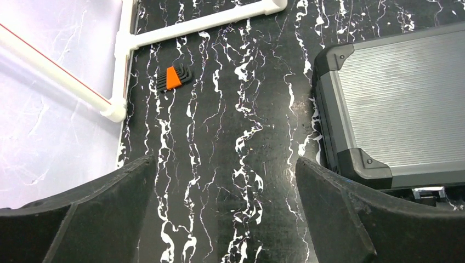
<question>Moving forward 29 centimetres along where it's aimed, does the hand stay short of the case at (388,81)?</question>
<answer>nope</answer>
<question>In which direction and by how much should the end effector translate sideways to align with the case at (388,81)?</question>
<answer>About 20.7 centimetres to the right, I think.</answer>
